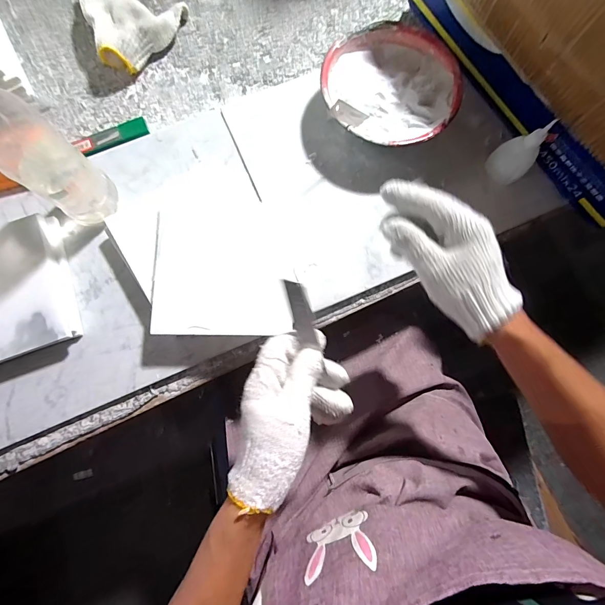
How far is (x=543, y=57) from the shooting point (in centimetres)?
35.4

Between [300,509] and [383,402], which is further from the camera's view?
[383,402]

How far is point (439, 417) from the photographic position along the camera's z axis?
0.447 m

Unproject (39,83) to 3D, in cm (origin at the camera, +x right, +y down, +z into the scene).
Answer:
(-36.0, -30.0, 45.8)

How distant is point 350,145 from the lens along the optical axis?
443 millimetres

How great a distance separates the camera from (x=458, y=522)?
255mm

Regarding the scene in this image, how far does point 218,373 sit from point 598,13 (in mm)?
514

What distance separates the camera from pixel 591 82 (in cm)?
33.3

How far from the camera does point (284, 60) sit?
1.542 feet

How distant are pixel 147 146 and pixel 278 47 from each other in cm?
23.3

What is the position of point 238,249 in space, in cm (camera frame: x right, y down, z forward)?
(-7.8, -6.5, 40.8)

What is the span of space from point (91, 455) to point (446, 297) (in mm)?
1339

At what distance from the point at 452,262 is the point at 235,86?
39.2 centimetres

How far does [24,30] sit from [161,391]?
1.782 ft

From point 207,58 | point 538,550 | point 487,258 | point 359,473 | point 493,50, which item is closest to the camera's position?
point 538,550

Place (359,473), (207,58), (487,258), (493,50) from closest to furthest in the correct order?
(487,258), (359,473), (493,50), (207,58)

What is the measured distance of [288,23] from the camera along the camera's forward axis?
482mm

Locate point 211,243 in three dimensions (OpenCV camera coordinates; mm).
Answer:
(-109, -71, 401)

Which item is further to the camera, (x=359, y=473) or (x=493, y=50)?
(x=493, y=50)

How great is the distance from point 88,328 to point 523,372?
0.459m

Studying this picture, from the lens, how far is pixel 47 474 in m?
1.164

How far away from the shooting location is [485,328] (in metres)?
0.270

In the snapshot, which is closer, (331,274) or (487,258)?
(487,258)
